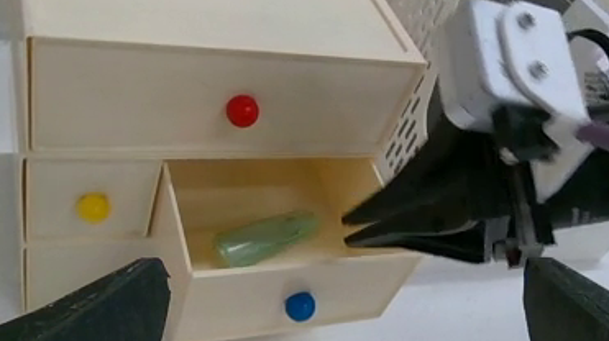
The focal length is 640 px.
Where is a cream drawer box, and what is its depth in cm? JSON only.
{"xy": [166, 10], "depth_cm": 34.7}
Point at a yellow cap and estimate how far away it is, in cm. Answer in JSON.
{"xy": [92, 207], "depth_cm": 38.7}
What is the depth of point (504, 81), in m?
0.214
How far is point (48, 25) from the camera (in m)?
0.304
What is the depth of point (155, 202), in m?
0.411
